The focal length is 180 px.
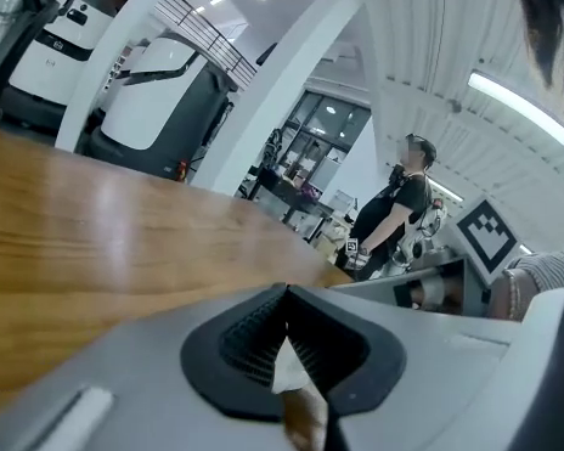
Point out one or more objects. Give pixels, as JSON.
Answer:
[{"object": "person", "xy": [395, 209]}]

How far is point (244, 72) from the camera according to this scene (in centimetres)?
494.4

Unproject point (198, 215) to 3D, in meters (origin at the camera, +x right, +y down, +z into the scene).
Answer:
(-0.186, -0.019, 0.392)

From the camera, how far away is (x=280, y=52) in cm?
87.6

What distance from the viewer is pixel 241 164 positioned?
1.106 m

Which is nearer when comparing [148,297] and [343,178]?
[148,297]

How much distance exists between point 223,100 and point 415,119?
318.7 cm

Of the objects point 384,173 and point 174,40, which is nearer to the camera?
point 174,40

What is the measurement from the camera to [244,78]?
5016 millimetres

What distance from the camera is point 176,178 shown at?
1240 millimetres

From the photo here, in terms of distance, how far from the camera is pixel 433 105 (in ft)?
5.664

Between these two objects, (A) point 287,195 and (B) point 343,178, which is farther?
(B) point 343,178

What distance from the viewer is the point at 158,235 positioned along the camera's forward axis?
10.26 inches

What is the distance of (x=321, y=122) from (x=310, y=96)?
3.971 ft

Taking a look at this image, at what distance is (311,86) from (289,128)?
1856mm

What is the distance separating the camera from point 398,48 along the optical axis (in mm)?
1296

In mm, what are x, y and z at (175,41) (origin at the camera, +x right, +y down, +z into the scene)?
(-676, -1100, 699)

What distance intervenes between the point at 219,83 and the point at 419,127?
3.401m
